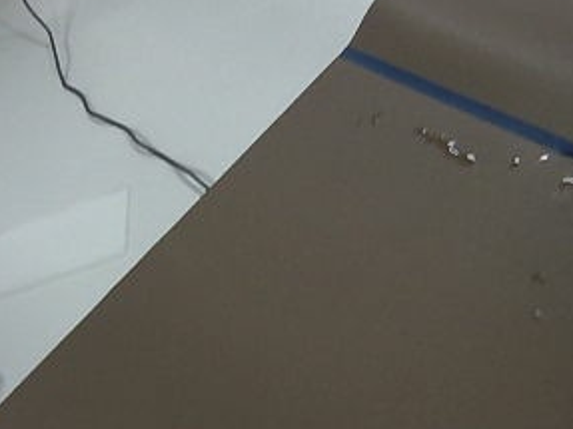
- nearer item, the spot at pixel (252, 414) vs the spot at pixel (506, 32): The spot at pixel (252, 414).
